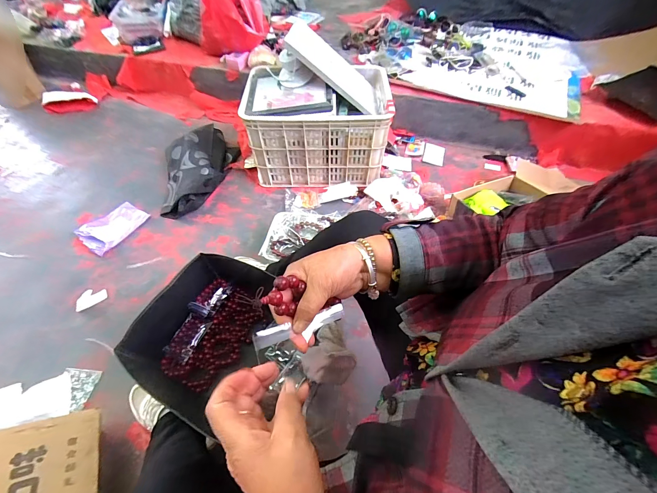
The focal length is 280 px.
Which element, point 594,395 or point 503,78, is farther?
point 503,78

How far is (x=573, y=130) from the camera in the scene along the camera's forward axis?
109.7 centimetres

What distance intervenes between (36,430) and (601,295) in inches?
33.59

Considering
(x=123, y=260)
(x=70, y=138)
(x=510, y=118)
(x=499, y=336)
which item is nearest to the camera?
(x=499, y=336)

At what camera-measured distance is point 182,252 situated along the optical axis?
0.957 metres

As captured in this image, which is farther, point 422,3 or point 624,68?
point 422,3

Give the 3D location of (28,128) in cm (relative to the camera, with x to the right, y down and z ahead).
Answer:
(-161.0, -63.1, 152.7)

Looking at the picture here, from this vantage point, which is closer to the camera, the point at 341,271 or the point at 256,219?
the point at 341,271

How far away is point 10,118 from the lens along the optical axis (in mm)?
1544

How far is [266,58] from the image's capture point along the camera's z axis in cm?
139.2

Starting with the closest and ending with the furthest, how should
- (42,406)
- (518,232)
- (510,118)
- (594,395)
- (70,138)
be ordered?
1. (594,395)
2. (518,232)
3. (42,406)
4. (510,118)
5. (70,138)

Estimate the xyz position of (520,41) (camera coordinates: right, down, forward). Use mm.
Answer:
(973, -1036, 1440)

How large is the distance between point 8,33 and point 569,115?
2606mm

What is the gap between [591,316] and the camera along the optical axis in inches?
6.03

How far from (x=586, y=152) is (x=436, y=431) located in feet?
4.602

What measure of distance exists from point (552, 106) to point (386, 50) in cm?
77.6

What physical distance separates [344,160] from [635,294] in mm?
981

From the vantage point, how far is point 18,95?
5.005 ft

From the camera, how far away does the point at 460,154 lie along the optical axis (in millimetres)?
1272

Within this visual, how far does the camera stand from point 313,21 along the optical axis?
180.0 centimetres

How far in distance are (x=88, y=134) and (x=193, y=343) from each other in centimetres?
144.4

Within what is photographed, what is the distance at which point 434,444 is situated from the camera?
0.689ft

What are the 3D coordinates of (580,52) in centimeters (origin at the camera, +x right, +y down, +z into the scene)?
(118.2, -91.1, 133.4)
